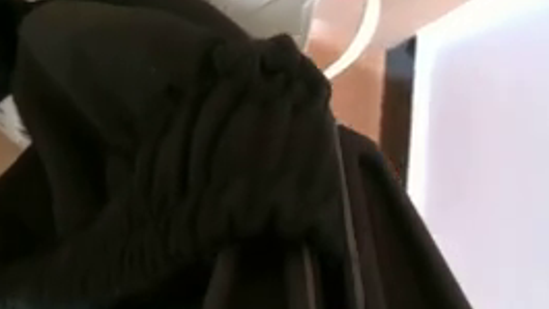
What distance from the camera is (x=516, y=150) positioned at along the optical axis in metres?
0.847

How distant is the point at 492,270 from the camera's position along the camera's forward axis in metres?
0.839

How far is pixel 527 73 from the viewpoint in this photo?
860 millimetres

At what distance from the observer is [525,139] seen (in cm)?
84.0

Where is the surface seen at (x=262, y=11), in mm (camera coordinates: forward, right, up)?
(866, -17, 180)

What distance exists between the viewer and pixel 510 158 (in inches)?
33.70

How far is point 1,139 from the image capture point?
894 millimetres

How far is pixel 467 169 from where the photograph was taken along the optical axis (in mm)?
931

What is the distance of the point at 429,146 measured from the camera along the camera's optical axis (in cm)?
102.1

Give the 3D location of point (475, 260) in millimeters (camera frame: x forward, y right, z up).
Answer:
(870, 257, -136)

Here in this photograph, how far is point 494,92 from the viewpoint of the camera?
2.980ft
